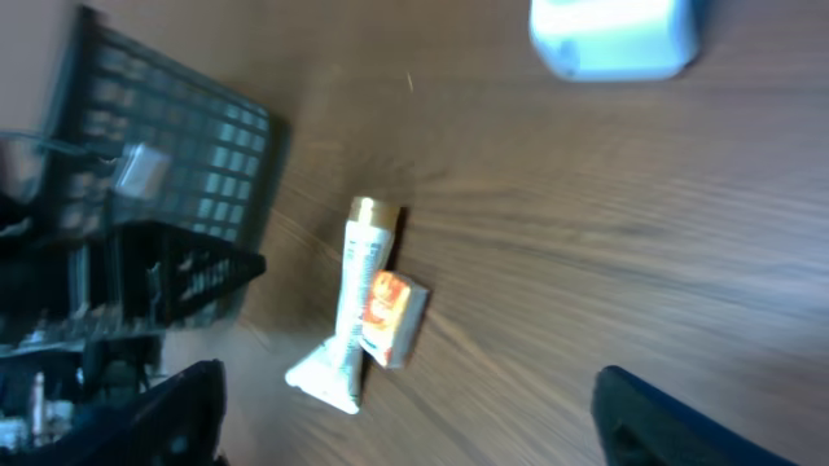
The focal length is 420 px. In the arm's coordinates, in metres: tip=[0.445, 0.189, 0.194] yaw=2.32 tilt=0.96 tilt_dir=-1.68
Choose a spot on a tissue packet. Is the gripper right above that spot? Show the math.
Tissue packet: at (391, 317)
Spot straight below the gripper: (654, 356)
Offset right in the image ≈ -0.188 m
Offset up in the image ≈ 0.025 m
Image right, in the arm's axes = (cos(yaw), sin(yaw)) = (cos(2.32), sin(2.32)) = (-0.681, 0.732)
Image up, in the arm's axes = (-sin(yaw), cos(yaw)) = (-0.732, -0.681)
Move = offset right × image right + offset up × image up = -0.188 × (-0.681, 0.732) + 0.025 × (-0.732, -0.681) = (0.110, -0.155) m
Target = tip + move = (0.445, 0.189) + (0.110, -0.155) = (0.555, 0.034) m
Distance to move = √(0.110² + (-0.155)²) = 0.190 m
Lined up (within 0.02 m)? 0.190 ≥ 0.02, so no
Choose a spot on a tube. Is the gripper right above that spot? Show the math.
Tube: at (347, 304)
Spot straight below the gripper: (654, 356)
Offset right in the image ≈ -0.235 m
Offset up in the image ≈ 0.037 m
Image right, in the arm's axes = (cos(yaw), sin(yaw)) = (cos(2.32), sin(2.32)) = (-0.681, 0.732)
Image up, in the arm's axes = (-sin(yaw), cos(yaw)) = (-0.732, -0.681)
Move = offset right × image right + offset up × image up = -0.235 × (-0.681, 0.732) + 0.037 × (-0.732, -0.681) = (0.133, -0.197) m
Target = tip + move = (0.445, 0.189) + (0.133, -0.197) = (0.578, -0.008) m
Distance to move = √(0.133² + (-0.197)²) = 0.238 m
Lined up (within 0.02 m)? 0.238 ≥ 0.02, so no
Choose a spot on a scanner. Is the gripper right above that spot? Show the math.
Scanner: at (615, 38)
Spot straight below the gripper: (654, 356)
Offset right in the image ≈ 0.012 m (measured in the arm's xy plane; from this camera angle, the point appears left of the landing spot)
Offset up in the image ≈ 0.179 m
Image right, in the arm's axes = (cos(yaw), sin(yaw)) = (cos(2.32), sin(2.32)) = (-0.681, 0.732)
Image up, in the arm's axes = (-sin(yaw), cos(yaw)) = (-0.732, -0.681)
Move = offset right × image right + offset up × image up = 0.012 × (-0.681, 0.732) + 0.179 × (-0.732, -0.681) = (-0.139, -0.113) m
Target = tip + move = (0.445, 0.189) + (-0.139, -0.113) = (0.306, 0.076) m
Distance to move = √((-0.139)² + (-0.113)²) = 0.179 m
Lined up (within 0.02 m)? 0.179 ≥ 0.02, so no
